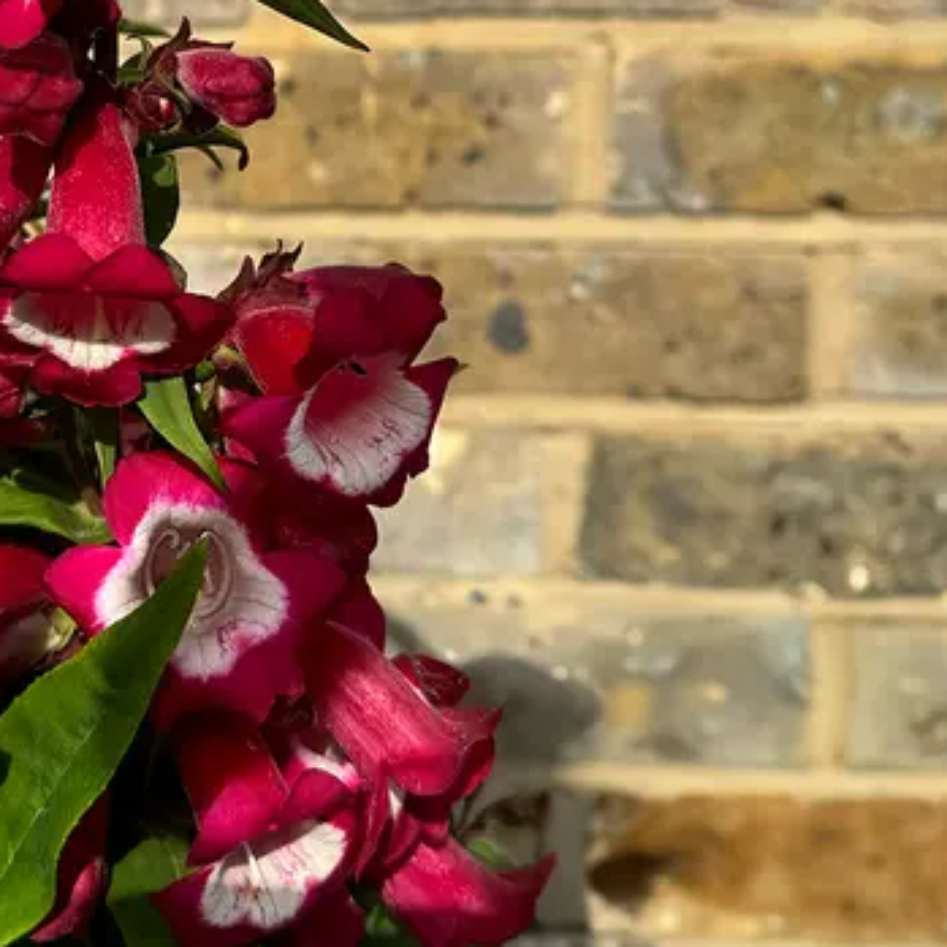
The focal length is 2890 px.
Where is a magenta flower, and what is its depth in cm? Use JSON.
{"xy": [226, 603], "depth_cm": 72.4}
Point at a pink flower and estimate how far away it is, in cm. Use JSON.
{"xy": [93, 283], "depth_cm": 67.0}
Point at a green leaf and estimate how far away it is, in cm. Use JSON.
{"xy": [63, 763], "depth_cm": 70.7}
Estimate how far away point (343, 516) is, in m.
0.737
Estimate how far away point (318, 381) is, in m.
0.711
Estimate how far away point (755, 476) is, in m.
1.296
